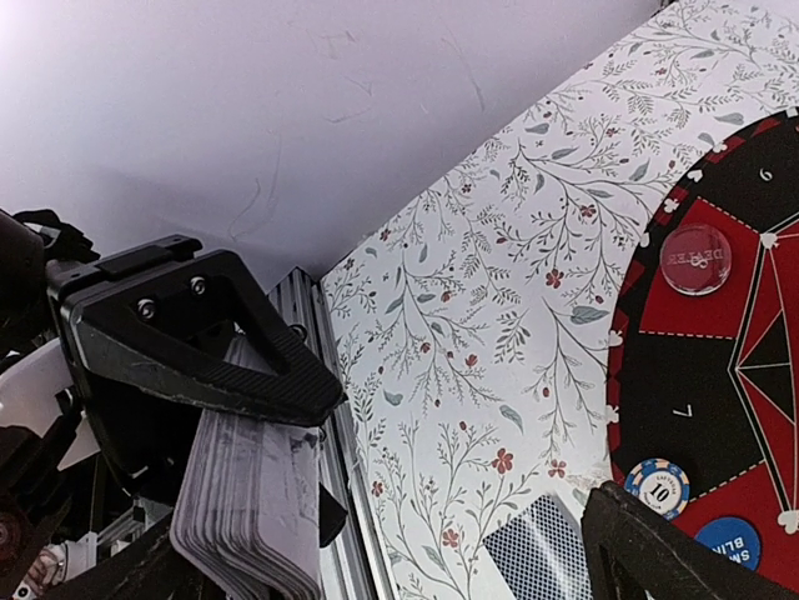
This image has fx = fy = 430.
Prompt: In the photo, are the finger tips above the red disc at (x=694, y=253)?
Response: No.

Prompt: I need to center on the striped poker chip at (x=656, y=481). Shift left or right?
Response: Should be right.

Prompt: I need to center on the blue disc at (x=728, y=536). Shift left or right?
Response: Should be right.

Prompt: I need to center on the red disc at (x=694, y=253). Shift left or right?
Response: Should be right.

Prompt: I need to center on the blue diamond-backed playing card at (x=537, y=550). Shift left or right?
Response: Should be right.

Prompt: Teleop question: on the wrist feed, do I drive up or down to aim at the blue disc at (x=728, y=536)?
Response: Looks like down.

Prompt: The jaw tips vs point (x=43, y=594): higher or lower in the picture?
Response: The jaw tips are higher in the picture.

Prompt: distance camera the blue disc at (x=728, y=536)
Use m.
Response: I'd say 0.180 meters.

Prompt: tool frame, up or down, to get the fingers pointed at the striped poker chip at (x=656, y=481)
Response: Move the gripper down.

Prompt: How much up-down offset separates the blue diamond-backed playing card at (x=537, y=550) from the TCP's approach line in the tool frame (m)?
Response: Go 0.188 meters down.

